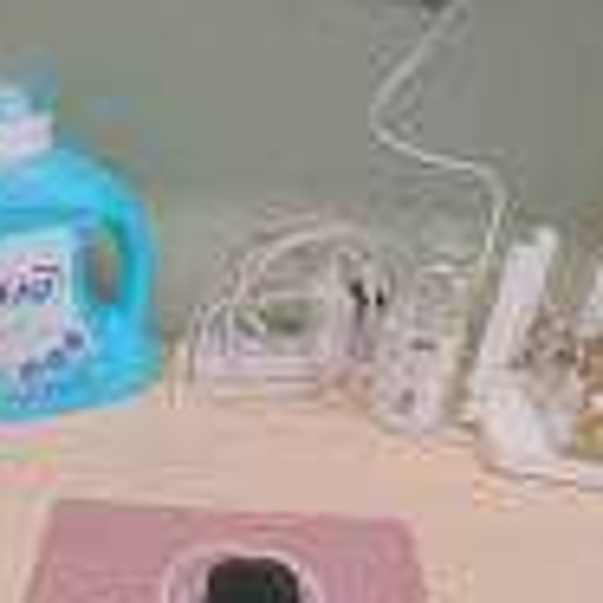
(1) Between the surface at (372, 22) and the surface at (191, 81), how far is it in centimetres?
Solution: Estimated: 16.6 cm.
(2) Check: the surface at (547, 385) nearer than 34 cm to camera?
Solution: no
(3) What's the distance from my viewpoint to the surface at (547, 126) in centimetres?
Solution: The camera is 51.5 cm from the surface at (547, 126).
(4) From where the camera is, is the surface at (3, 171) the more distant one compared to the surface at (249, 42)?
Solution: no
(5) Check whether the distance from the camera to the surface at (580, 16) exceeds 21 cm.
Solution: yes
